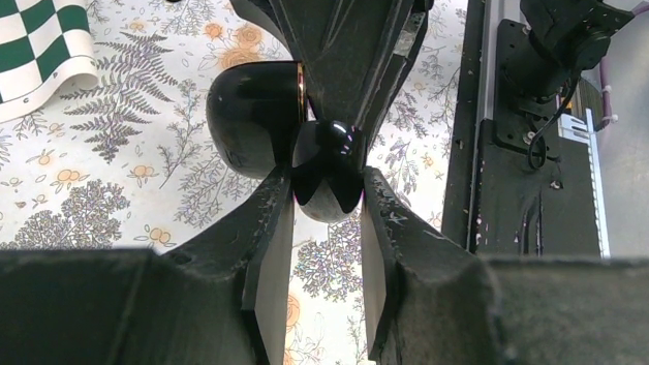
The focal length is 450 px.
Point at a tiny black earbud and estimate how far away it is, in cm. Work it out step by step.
Pixel: (255, 100)
Edges: (207, 119), (305, 119)
Size in pixels = 305 - 207 = 98 px
True size ≈ 2.9 cm
Depth = focal length · true size / size in pixels = 450 · 2.9 / 98 = 13.3 cm
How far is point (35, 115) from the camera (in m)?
0.399
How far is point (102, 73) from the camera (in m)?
0.437
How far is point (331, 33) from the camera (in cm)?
16.1
